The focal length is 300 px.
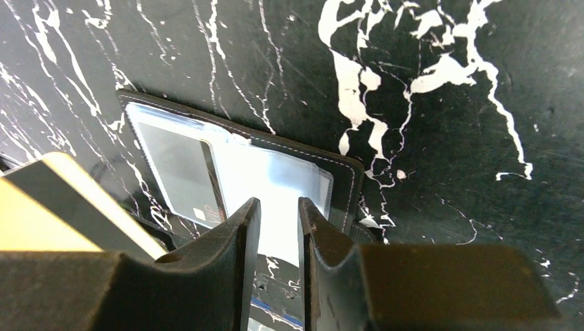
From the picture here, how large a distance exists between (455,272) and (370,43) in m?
0.09

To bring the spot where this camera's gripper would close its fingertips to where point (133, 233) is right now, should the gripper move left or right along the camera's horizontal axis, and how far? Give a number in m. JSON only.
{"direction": "left", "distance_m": 0.068}

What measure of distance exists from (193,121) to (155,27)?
48 mm

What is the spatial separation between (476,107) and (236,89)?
10.0cm

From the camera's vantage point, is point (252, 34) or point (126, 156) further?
point (126, 156)

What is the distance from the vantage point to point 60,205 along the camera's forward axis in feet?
0.37

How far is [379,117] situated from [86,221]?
0.13 m

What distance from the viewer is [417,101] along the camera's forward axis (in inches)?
4.10

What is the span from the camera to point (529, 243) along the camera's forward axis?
0.384ft

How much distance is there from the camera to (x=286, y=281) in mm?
246

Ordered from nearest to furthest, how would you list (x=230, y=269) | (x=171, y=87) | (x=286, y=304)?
(x=230, y=269) < (x=171, y=87) < (x=286, y=304)

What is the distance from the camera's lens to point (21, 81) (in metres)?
0.26

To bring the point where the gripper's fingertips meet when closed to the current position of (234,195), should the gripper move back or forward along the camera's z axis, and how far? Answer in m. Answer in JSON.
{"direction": "forward", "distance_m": 0.032}

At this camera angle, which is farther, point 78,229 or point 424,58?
point 78,229

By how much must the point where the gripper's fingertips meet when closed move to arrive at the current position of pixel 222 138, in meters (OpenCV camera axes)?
(-0.029, -0.033, 0.008)

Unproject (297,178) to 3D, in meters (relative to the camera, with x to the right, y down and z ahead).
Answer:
(0.002, 0.005, 0.151)

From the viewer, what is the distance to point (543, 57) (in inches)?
3.17

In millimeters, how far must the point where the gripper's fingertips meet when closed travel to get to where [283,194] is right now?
14

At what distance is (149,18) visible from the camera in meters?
0.14

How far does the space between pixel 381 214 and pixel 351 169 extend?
3.1 cm

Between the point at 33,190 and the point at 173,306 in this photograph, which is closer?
the point at 173,306

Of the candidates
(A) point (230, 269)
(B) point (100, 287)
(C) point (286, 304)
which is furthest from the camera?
(C) point (286, 304)

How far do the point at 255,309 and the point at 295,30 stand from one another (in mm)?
297

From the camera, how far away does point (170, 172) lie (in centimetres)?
19.8

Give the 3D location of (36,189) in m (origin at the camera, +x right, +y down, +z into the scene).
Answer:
(-0.093, 0.008, 0.108)

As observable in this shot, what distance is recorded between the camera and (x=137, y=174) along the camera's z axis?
0.854 ft

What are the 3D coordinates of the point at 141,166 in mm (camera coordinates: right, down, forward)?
(-126, -2, 247)
